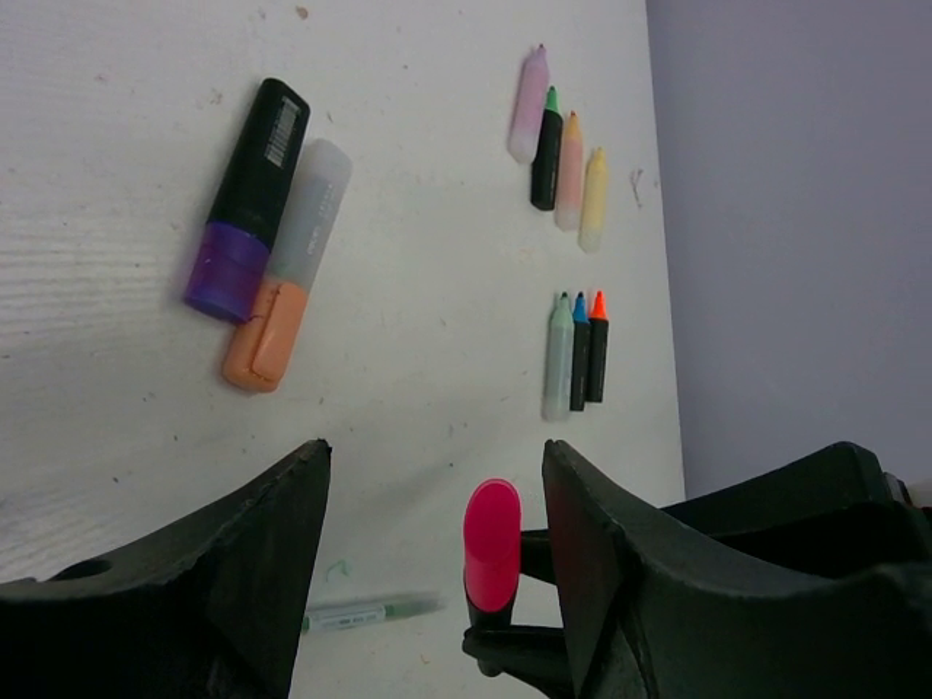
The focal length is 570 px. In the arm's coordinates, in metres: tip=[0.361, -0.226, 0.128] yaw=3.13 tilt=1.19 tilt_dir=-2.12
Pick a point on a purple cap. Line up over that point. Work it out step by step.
Purple cap: at (230, 261)
Where the gripper would land: (206, 430)
Offset right in the picture: about -0.002 m
Offset up in the picture: about 0.064 m
Picture right, in the arm's axes = (cos(yaw), sin(yaw)) = (cos(3.13), sin(3.13)) = (-1.000, 0.012)
Picture up, in the arm's axes = (-sin(yaw), cos(yaw)) = (-0.012, -1.000)
Move = offset right * picture right + offset up * picture up = -0.002 * (-1.000, 0.012) + 0.064 * (-0.012, -1.000) = (0.001, -0.064) m
New position = tip + move = (0.361, -0.226) + (0.001, -0.064) = (0.362, -0.290) m
Distance to move = sqrt(0.001^2 + (-0.064)^2) = 0.064 m
Lined up already (within 0.02 m)? 0.064 >= 0.02, so no
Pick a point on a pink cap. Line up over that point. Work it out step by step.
Pink cap: at (492, 510)
Where the gripper would land: (206, 430)
Offset right in the picture: about 0.018 m
Offset up in the picture: about -0.019 m
Picture right, in the arm's axes = (cos(yaw), sin(yaw)) = (cos(3.13), sin(3.13)) = (-1.000, 0.012)
Picture up, in the arm's axes = (-sin(yaw), cos(yaw)) = (-0.012, -1.000)
Move = offset right * picture right + offset up * picture up = 0.018 * (-1.000, 0.012) + (-0.019) * (-0.012, -1.000) = (-0.018, 0.019) m
New position = tip + move = (0.361, -0.226) + (-0.018, 0.019) = (0.343, -0.207) m
Distance to move = sqrt((-0.018)^2 + 0.019^2) = 0.026 m
Lined up already (within 0.02 m)? 0.026 >= 0.02, so no
